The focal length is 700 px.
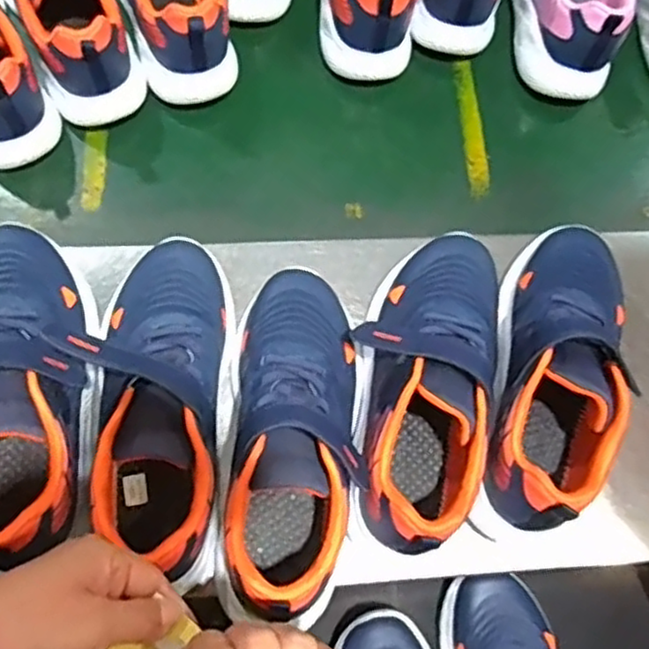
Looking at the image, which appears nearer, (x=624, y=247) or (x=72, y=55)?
(x=72, y=55)

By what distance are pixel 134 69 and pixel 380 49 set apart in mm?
227

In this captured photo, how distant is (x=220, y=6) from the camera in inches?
22.50

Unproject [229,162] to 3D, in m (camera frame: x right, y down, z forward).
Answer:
(-0.089, -0.151, 0.639)

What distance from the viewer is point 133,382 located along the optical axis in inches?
17.64

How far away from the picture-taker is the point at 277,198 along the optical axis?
64.2 cm

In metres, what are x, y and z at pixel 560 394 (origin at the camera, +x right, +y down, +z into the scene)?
(0.180, 0.053, 0.544)

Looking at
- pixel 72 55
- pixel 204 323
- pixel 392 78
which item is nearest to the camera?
pixel 204 323

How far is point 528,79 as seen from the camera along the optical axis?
0.68 m

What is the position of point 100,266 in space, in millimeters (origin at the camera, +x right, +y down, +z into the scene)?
(-179, -46, 546)

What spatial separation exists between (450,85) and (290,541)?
45.5 cm

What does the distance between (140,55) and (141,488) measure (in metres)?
0.39

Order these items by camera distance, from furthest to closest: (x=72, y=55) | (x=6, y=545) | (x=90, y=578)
(x=72, y=55)
(x=6, y=545)
(x=90, y=578)

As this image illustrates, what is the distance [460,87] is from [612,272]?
0.24m

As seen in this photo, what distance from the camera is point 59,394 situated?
17.78 inches

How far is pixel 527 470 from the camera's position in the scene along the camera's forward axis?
0.46 meters

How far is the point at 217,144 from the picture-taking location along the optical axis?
639 millimetres

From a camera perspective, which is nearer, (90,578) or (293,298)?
(90,578)

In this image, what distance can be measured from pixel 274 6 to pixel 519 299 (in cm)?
36.6

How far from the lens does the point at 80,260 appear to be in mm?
538

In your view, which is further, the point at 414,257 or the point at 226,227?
the point at 226,227

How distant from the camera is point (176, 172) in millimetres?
616

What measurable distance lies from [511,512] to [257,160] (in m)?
0.38
